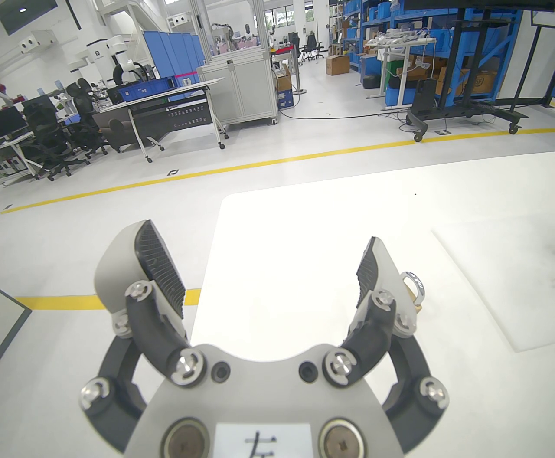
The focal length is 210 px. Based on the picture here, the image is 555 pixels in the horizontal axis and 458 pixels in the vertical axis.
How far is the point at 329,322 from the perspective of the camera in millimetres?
274

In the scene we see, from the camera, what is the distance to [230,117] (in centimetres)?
280.8

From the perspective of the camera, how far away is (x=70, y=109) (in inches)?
125.09

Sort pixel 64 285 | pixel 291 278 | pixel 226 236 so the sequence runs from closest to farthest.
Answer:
pixel 291 278
pixel 226 236
pixel 64 285

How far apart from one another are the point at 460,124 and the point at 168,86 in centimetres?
320.0

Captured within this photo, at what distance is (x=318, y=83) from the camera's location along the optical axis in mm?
4027

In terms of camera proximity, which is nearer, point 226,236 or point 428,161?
point 226,236

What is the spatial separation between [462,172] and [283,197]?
400 mm

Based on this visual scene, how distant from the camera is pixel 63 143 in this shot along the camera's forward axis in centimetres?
306.4

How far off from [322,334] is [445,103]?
8.910ft

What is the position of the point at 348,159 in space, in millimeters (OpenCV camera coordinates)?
(727, -652, 1911)

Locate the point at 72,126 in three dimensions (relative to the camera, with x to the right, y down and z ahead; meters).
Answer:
(-3.266, -1.705, 3.176)

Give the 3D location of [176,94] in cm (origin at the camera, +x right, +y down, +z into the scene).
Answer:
(-104.9, -151.4, 225.3)

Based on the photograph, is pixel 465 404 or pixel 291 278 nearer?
pixel 465 404

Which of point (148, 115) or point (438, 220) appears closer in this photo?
point (438, 220)

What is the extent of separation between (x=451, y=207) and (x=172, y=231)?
5.519ft

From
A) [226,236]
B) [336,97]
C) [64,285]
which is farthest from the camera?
[336,97]

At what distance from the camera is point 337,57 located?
13.611ft

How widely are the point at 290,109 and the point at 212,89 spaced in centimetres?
123.1

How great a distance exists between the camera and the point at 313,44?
17.650 feet

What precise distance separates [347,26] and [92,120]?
17.308ft

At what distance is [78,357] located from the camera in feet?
3.403

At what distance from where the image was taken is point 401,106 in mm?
2384
